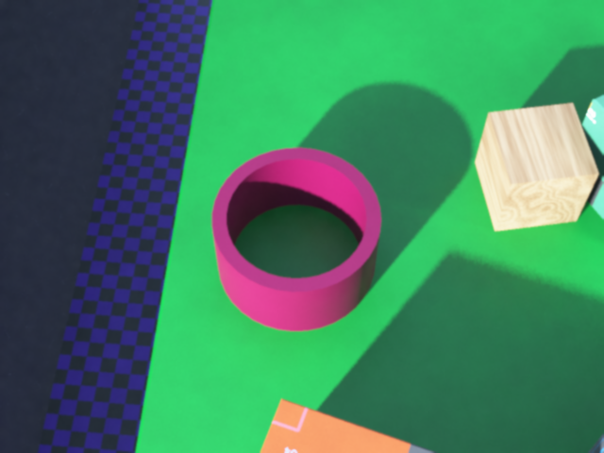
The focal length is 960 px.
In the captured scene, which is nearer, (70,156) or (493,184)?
(493,184)

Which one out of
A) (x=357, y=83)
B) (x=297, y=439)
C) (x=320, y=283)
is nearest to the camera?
(x=297, y=439)

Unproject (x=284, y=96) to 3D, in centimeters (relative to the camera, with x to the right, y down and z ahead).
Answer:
(-1.1, -8.4, 62.5)

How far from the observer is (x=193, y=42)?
185.0 cm

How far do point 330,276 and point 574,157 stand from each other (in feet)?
0.514

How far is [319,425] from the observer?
0.435m

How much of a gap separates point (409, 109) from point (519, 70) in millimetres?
82

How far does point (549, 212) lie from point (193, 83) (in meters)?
1.308

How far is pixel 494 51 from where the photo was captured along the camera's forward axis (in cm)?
64.6

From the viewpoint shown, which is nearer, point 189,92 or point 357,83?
point 357,83

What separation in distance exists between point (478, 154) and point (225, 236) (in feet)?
0.567

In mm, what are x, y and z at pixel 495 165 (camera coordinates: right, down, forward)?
(112, -35, 554)

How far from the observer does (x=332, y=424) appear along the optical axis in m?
0.435

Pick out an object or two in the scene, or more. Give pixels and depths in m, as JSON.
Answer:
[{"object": "cube", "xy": [534, 166], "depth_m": 0.536}]

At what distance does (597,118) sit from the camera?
0.537 m

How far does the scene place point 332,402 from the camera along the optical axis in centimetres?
51.7

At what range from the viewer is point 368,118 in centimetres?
61.6

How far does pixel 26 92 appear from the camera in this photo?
4.178 feet
